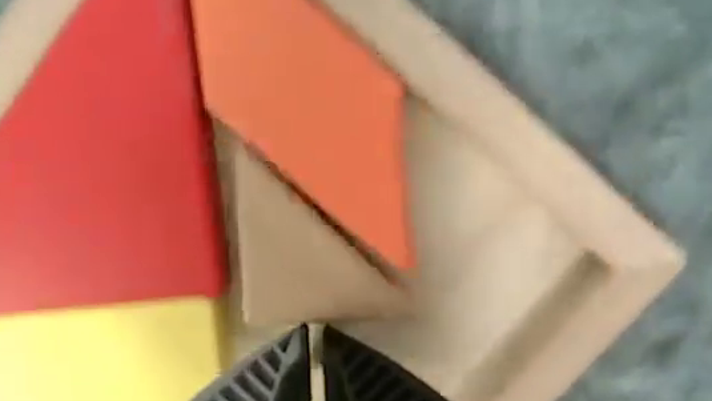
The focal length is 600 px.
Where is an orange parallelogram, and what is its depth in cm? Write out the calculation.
Position in the image: (302, 93)
Edge pixels: (258, 151), (358, 43)
Apparent span = sqrt((358 - 258)**2 + (151 - 43)**2) = 147 px
True span ~ 2.6 cm
Distance from the camera = focal length * true span / apparent span = 600 * 2.6 / 147 = 10.6 cm
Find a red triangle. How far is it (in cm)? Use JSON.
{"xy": [97, 175], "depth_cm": 10.9}
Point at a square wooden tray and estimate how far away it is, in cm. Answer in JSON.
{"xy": [591, 296], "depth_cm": 11.2}
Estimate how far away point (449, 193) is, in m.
0.12
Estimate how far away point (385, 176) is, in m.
0.11
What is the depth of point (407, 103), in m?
0.11
